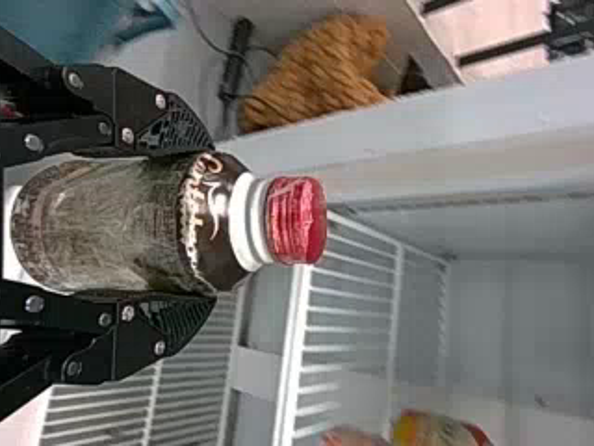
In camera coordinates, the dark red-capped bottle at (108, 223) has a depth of 14.7 centimetres.
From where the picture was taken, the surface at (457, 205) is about 30.3 centimetres away.
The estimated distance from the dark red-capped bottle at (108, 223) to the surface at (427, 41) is 127.6 centimetres.
